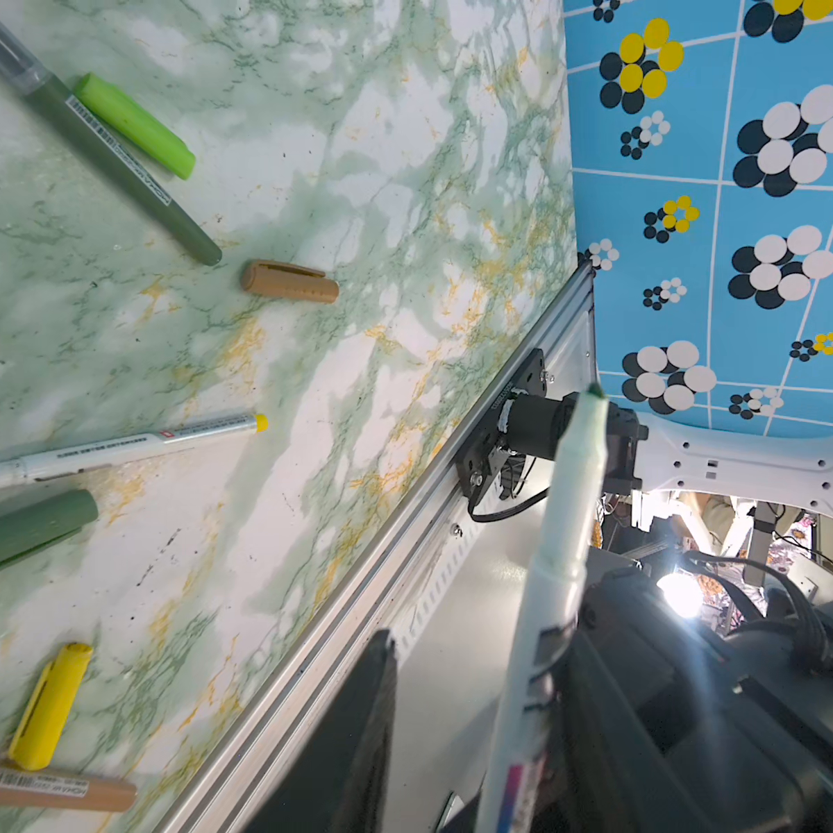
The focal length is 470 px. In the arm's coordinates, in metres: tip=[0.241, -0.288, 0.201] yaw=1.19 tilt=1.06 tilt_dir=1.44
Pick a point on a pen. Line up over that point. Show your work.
Pen: pixel (554, 577)
Spot straight below the gripper: (67, 467)
Gap right in the picture ~ -0.013 m (measured in the arm's xy plane; from this camera angle, the point appears right of the landing spot)
Gap up in the picture ~ 0.032 m (measured in the arm's xy plane; from this camera angle, the point appears below the landing spot)
Picture right, in the arm's axes = (cos(yaw), sin(yaw)) = (cos(1.19), sin(1.19)) = (0.372, 0.928)
Picture up, in the arm's axes = (-sin(yaw), cos(yaw)) = (-0.928, 0.372)
Move = gap right * picture right + gap up * picture up = -0.013 * (0.372, 0.928) + 0.032 * (-0.928, 0.372) = (-0.035, 0.000) m
Goal = tip + move = (0.241, -0.288) + (-0.035, 0.000) = (0.206, -0.288) m
Length of the move = sqrt((-0.035)**2 + 0.000**2) = 0.035 m
Lined up before the move (within 0.02 m)? 0.035 >= 0.02, so no
